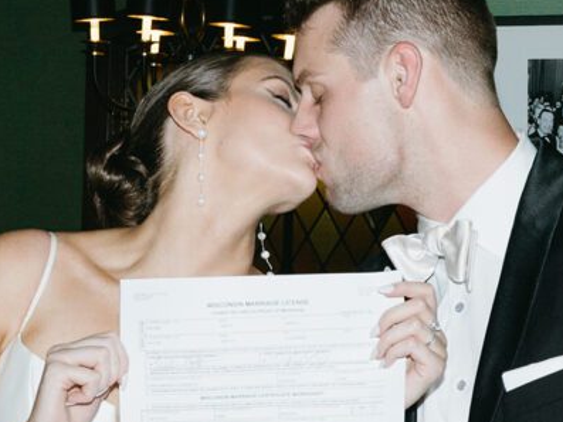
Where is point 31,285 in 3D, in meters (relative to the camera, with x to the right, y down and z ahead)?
(-0.41, 0.12, 2.20)

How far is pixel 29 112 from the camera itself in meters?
7.70

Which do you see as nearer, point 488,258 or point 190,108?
point 488,258

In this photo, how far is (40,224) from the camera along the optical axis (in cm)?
774

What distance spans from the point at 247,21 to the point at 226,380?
4.33 meters

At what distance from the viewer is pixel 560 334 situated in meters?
1.69

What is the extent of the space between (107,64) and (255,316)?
20.4 feet

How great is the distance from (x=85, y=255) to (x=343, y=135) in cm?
57

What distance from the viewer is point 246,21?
19.1 feet

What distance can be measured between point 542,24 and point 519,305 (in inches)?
54.7

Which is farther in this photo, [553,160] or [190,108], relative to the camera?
[190,108]

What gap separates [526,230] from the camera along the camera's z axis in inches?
70.3

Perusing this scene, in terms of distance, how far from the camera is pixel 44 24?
25.6ft

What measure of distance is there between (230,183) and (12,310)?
42cm

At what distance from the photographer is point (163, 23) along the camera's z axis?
592cm

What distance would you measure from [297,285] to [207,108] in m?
0.75

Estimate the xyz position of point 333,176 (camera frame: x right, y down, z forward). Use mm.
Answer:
(78, -51, 1986)

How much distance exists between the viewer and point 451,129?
1.93 m

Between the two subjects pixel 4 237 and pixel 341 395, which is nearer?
pixel 341 395

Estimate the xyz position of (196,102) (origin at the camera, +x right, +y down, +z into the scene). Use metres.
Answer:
(-0.14, -0.18, 2.29)

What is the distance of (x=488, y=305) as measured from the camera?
6.10 ft
